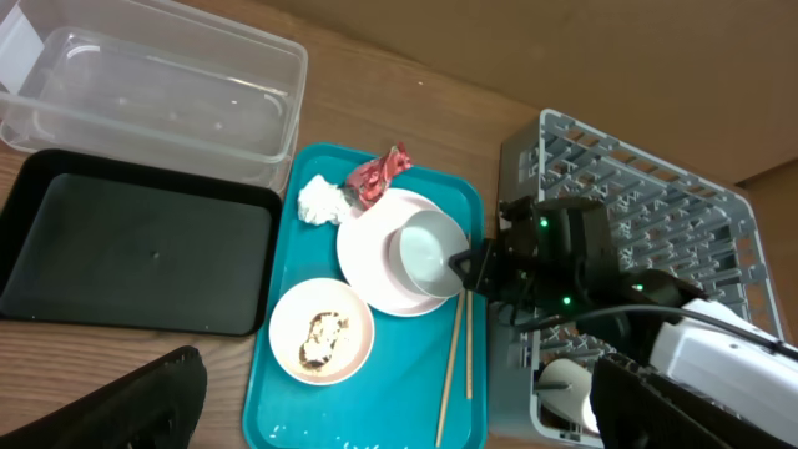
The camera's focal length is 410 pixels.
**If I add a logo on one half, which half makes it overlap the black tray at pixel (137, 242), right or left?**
Left.

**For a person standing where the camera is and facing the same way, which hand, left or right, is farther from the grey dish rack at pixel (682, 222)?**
Left.

